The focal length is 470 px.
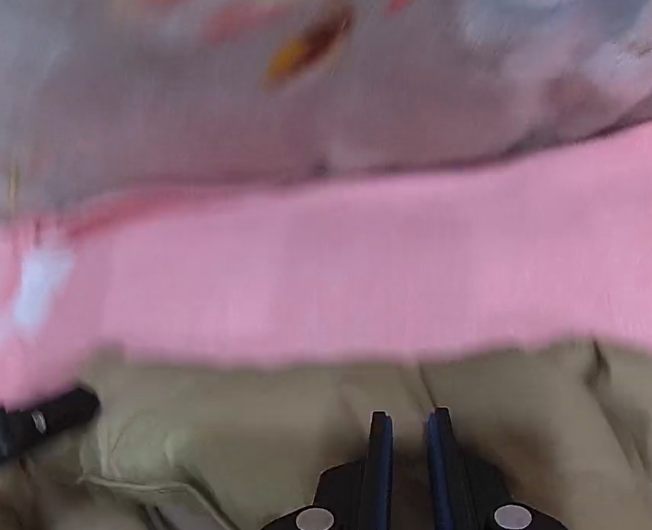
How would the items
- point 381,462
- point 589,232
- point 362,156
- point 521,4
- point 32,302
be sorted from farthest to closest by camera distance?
point 32,302
point 362,156
point 589,232
point 521,4
point 381,462

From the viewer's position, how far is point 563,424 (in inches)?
4.33

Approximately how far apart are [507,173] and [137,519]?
0.255 meters

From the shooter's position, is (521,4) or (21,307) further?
(21,307)

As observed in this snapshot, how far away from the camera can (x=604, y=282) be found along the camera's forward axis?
6.83 inches

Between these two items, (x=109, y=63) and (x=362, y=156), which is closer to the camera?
(x=109, y=63)

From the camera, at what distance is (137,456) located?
0.536ft

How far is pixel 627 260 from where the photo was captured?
17.7 centimetres

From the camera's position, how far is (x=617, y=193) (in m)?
0.207

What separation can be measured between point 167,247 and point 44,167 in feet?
0.440

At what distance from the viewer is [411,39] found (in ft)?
0.605

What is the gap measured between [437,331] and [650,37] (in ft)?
0.570

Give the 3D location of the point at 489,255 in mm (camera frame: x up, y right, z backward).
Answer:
(5, 75, -210)

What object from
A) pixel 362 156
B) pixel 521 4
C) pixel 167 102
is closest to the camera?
pixel 521 4

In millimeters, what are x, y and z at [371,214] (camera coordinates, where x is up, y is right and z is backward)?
(28, 25, -264)

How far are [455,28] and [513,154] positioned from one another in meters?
0.105

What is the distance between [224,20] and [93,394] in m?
0.170

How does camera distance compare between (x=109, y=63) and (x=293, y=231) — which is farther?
(x=293, y=231)

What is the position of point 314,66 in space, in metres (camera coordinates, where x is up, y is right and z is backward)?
(0.091, -0.008, -0.203)

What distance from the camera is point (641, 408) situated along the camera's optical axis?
0.104 m

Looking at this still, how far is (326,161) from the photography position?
28.0 centimetres

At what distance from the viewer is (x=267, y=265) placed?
0.855 feet

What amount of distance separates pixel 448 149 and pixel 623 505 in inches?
8.30
